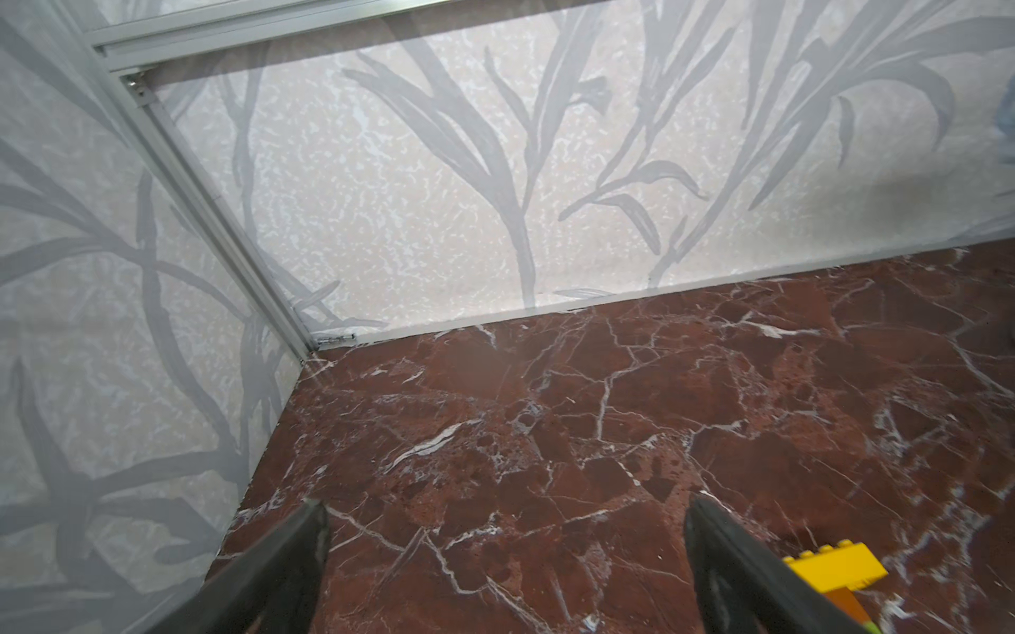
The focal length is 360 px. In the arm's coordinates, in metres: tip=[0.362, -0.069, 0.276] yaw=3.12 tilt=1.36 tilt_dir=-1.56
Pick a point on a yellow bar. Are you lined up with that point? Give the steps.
Yellow bar: pixel (834, 566)
Spot straight below the gripper: below the image
Error right in the image ≈ 0.213 m
Error up in the image ≈ 0.051 m
Image right, in the arm's axes = (cos(yaw), sin(yaw)) = (cos(3.12), sin(3.12)) = (-1.000, 0.022)
Image up, in the arm's axes = (-sin(yaw), cos(yaw)) = (-0.022, -1.000)
Move = error right * image right + error up * image up = 0.213 * (-1.000, 0.022) + 0.051 * (-0.022, -1.000) = (-0.214, -0.046) m
New position = tip + move = (0.362, -0.069) + (-0.214, -0.046) = (0.148, -0.115) m
Length of the move = sqrt((-0.214)^2 + (-0.046)^2) = 0.219 m
Lined up (within 0.02 m)? 0.219 >= 0.02, so no
